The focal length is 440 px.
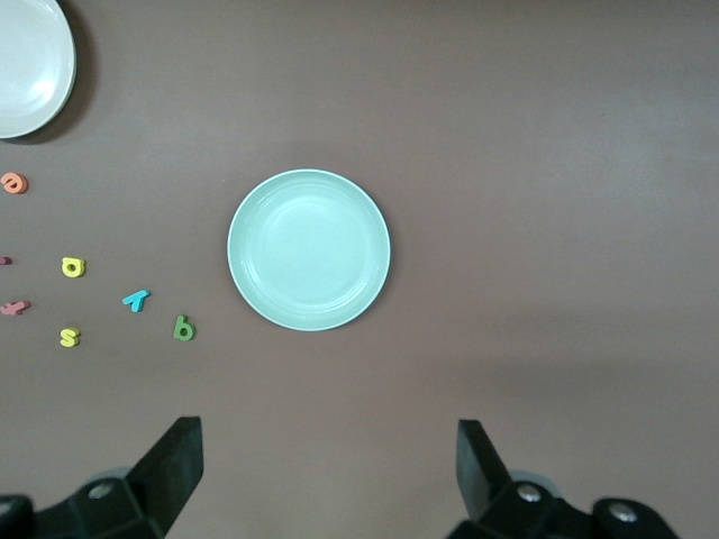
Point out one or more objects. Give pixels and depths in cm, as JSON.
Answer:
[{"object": "green plate", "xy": [309, 250], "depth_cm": 54.9}, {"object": "dark green letter", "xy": [183, 327], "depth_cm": 57.2}]

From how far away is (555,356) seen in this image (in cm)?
56.5

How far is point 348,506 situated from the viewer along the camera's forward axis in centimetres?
60.8

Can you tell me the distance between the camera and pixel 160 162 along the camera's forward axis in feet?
1.785

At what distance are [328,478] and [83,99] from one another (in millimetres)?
589

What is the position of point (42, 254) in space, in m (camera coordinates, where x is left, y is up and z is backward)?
(0.422, 0.022, -0.567)

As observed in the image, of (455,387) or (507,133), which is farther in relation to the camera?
(455,387)

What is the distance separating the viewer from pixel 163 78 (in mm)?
528

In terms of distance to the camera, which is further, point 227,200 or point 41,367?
point 41,367

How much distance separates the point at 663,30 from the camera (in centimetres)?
50.3

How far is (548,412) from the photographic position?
1.891 feet

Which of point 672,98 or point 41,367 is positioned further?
point 41,367

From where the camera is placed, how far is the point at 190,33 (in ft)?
1.705

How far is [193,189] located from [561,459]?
1.980 feet

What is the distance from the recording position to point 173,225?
55.6 cm

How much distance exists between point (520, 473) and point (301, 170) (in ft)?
1.619

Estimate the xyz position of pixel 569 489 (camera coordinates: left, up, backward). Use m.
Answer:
(-0.284, -0.299, -0.591)

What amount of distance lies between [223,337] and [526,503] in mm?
527
